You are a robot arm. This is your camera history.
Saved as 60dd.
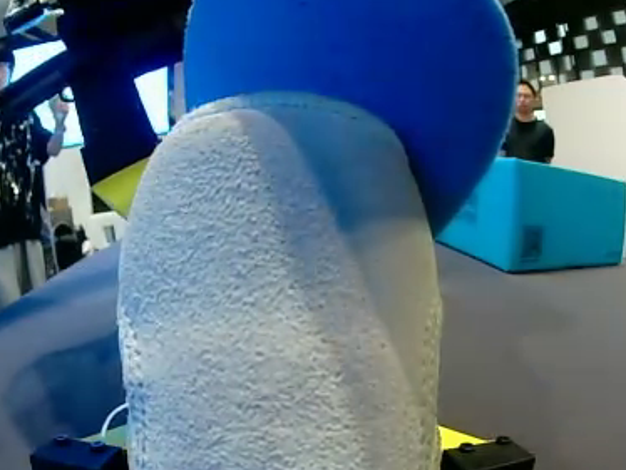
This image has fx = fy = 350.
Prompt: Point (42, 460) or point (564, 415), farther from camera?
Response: Probably point (564, 415).

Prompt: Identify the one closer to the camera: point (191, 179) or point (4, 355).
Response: Closer: point (191, 179)

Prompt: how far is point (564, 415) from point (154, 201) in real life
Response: Close to 20.8 cm.

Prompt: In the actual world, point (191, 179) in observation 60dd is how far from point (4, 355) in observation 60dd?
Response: Straight line: 29.2 cm.

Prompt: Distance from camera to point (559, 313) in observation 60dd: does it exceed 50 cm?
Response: no

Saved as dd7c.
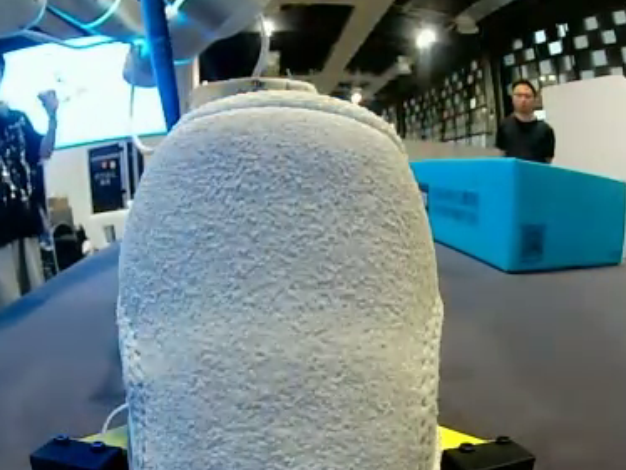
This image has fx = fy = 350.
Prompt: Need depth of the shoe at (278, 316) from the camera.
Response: I'd say 6.1 cm.

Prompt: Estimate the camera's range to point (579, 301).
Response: Its depth is about 29.1 cm.

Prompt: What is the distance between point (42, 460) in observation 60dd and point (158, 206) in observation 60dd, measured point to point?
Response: I get 6.8 cm.

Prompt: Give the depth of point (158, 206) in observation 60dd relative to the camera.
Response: 6.2 cm from the camera.

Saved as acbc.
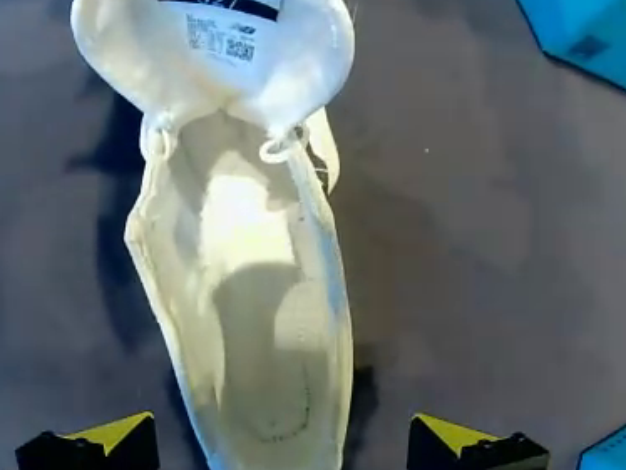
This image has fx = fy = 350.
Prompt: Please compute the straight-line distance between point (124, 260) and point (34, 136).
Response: Straight line: 14.3 cm.

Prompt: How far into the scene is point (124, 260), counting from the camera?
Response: Estimated at 21.0 cm.

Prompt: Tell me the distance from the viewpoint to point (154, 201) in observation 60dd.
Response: The depth is 6.2 cm.

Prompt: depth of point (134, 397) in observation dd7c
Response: Around 5.9 cm.

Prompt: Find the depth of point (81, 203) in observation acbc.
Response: I'd say 21.1 cm.

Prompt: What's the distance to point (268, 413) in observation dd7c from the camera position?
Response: 5.6 cm.

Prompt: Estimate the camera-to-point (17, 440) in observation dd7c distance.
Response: I'd say 11.1 cm.

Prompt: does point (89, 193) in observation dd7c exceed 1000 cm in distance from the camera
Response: no

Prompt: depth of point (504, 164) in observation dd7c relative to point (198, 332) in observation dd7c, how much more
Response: Around 33.1 cm deeper.

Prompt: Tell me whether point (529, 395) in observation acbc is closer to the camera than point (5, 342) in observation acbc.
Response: no

